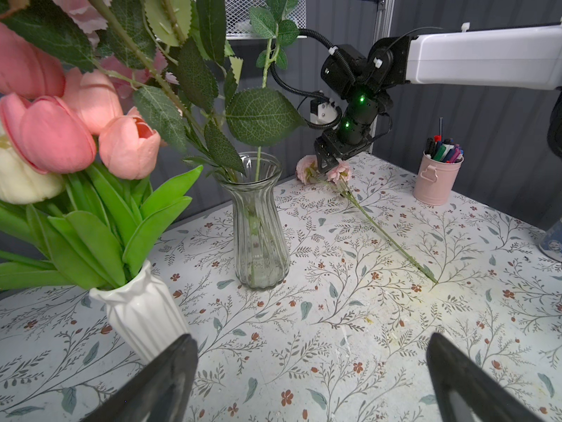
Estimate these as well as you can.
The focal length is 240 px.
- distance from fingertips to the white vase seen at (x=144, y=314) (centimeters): 23.0
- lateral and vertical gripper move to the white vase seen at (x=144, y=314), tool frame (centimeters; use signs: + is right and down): -17.0, 11.0
